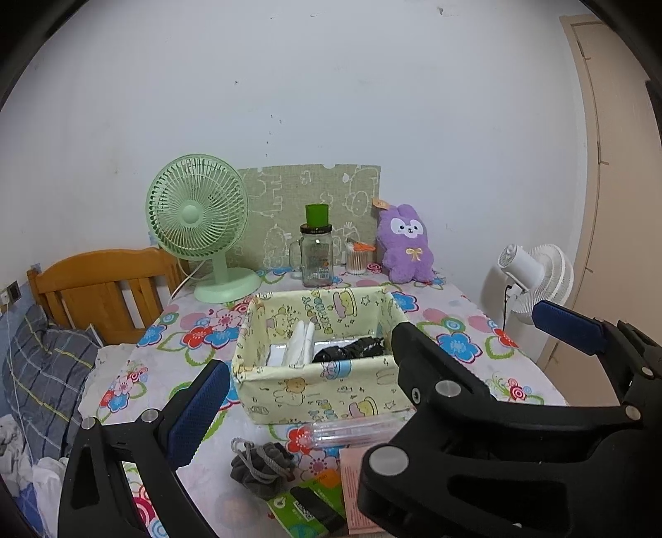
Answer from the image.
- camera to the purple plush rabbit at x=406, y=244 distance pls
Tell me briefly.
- 23.8 inches, roughly.
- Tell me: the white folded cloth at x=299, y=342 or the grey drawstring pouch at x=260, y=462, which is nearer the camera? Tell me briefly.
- The grey drawstring pouch sits closer.
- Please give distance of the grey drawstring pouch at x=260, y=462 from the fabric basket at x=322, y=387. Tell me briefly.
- About 3.9 inches apart.
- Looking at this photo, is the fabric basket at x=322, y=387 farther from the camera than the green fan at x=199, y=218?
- no
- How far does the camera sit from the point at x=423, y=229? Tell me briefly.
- Somewhere near 25.0 inches.
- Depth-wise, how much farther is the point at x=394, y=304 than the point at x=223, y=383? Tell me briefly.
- 9.0 inches, approximately.
